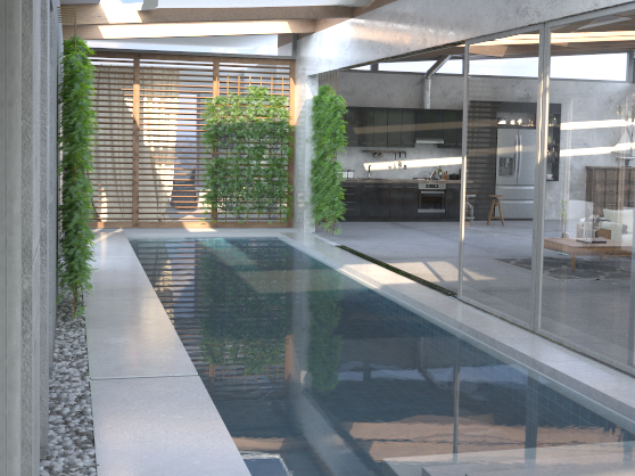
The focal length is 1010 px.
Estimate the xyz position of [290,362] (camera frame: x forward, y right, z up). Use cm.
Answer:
(790, -21, -97)

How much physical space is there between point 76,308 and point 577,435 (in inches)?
209

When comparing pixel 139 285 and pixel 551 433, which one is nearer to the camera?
pixel 551 433

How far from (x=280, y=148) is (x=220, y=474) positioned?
44.2ft

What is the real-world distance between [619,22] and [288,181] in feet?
37.7

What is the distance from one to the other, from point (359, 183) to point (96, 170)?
5.13m

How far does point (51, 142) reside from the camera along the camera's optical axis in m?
6.81

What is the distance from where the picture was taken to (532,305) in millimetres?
8973

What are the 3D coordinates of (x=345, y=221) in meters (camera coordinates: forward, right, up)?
(20.10, 0.56, 0.33)

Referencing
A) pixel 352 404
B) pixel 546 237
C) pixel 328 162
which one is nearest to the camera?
pixel 352 404

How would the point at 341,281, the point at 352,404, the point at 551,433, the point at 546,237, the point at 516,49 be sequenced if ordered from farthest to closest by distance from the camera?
the point at 341,281
the point at 516,49
the point at 546,237
the point at 352,404
the point at 551,433

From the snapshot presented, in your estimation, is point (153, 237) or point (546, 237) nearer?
point (546, 237)

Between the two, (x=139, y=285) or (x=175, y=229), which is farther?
(x=175, y=229)

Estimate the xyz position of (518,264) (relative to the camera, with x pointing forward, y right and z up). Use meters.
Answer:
(9.26, 1.85, -0.25)

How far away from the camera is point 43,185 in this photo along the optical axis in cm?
513

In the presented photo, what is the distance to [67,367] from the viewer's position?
23.9 feet

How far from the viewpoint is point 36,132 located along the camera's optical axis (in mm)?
3580

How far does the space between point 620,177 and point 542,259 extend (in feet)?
4.83

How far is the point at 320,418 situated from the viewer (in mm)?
6366

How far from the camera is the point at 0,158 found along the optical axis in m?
2.83

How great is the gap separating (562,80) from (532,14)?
0.86 meters

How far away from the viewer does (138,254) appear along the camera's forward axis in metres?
14.6

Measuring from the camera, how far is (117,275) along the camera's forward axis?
1198cm
